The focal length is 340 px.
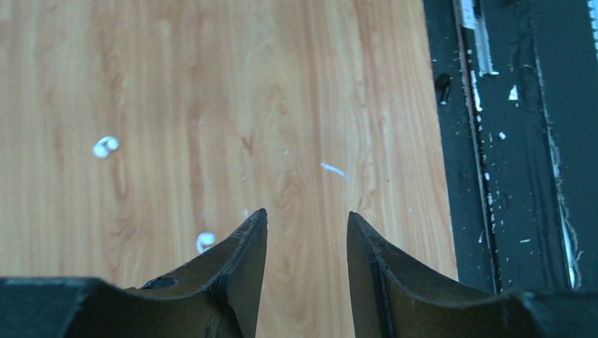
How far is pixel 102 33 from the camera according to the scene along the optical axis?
1.385ft

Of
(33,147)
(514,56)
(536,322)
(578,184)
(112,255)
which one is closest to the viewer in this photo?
(536,322)

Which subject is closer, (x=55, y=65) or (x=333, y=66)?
(x=333, y=66)

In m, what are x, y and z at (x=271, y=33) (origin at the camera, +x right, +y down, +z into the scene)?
(-0.031, -0.152, 0.384)

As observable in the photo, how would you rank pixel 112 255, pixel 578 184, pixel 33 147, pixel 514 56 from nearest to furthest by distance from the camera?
1. pixel 578 184
2. pixel 514 56
3. pixel 112 255
4. pixel 33 147

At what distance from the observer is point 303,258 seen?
1.155 feet

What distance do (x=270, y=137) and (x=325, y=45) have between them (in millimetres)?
117

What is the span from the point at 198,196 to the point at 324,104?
172mm

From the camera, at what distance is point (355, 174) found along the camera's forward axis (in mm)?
352

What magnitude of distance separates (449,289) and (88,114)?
45.6 cm

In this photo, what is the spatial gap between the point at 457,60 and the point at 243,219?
28.2cm

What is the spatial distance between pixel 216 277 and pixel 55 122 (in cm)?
44.9

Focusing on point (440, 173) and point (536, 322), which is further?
point (440, 173)

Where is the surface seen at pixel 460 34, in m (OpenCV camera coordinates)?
(0.170, -0.140, 0.350)

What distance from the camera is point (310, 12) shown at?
1.242 feet

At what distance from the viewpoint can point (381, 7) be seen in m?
0.36

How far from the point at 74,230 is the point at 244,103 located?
0.829ft

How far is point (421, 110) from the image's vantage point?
34.6 cm

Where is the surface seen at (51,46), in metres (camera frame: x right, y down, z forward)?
(-0.309, -0.153, 0.433)

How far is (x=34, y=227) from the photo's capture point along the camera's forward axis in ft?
1.35

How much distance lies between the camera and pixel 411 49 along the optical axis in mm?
355

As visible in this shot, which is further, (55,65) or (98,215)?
(55,65)

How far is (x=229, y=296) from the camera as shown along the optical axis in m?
0.07
